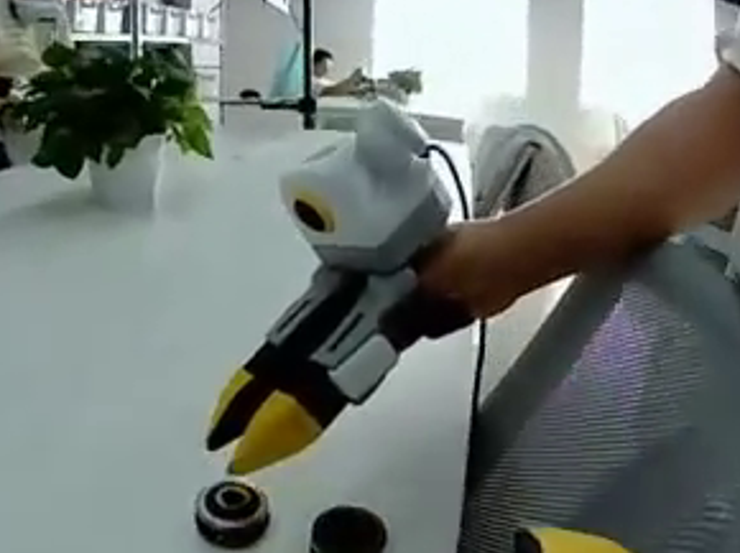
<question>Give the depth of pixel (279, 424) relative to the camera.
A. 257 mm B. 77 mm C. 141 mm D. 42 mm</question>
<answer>A</answer>
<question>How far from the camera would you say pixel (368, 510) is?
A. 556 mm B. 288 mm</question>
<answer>B</answer>
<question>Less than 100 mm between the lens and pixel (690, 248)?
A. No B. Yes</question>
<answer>A</answer>
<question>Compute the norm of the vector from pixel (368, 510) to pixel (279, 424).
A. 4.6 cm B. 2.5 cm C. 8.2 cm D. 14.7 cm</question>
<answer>C</answer>
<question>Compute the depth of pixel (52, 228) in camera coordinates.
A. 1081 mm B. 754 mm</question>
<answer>B</answer>
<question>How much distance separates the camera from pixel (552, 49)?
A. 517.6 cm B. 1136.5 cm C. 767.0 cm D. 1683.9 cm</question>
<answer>A</answer>
